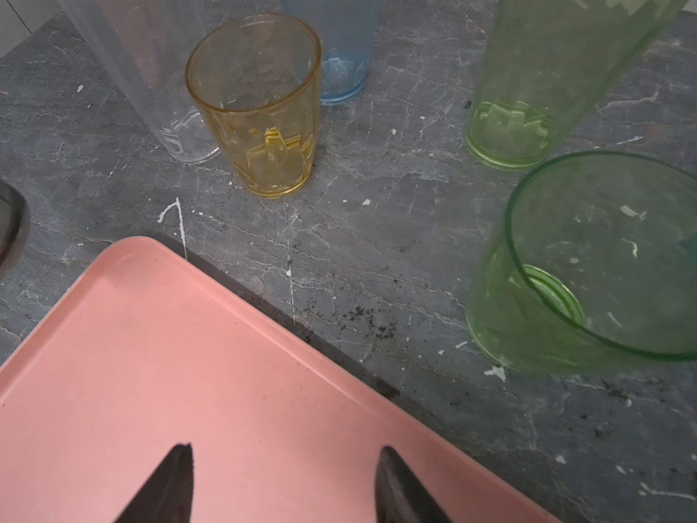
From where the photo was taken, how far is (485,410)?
0.213 metres

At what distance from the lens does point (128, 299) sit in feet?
0.743

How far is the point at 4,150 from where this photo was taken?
29.0cm

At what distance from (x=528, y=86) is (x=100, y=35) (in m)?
0.249

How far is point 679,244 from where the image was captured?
0.574 feet

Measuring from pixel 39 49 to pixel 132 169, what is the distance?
255 millimetres

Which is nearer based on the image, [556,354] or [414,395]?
[556,354]

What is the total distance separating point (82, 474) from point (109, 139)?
266 mm

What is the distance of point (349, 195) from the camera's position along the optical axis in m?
0.271

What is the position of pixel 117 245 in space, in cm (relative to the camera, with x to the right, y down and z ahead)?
(-17.4, -1.1, 23.3)

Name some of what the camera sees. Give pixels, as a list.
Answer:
- short green tumbler (623, 263)

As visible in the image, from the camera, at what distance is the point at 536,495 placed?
19.7 centimetres

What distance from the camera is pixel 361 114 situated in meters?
0.307

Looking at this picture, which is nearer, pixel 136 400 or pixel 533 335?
pixel 533 335

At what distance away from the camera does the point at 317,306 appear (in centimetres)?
23.4

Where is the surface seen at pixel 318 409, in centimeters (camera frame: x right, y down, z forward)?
(-1.9, 8.1, 20.4)

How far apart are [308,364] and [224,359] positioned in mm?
55

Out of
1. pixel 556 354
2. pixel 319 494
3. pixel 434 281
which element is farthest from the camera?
pixel 434 281
